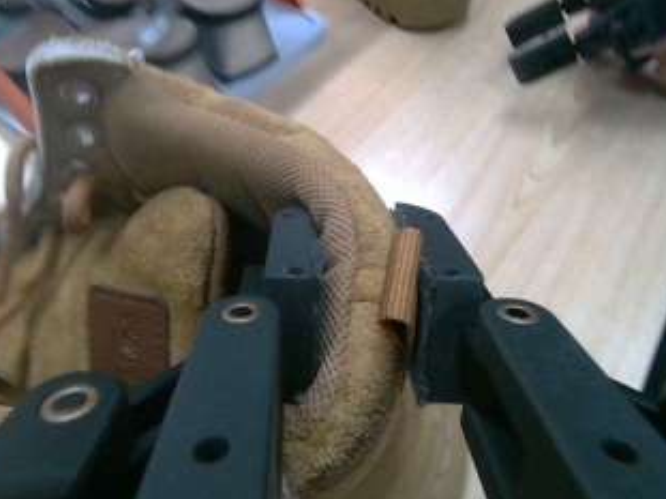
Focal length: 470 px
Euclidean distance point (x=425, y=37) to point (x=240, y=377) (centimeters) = 40.8
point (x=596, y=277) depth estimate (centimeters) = 27.5
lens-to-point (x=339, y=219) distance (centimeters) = 9.7
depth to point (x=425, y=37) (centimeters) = 40.4
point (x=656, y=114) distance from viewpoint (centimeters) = 35.7
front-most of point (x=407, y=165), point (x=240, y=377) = point (x=240, y=377)
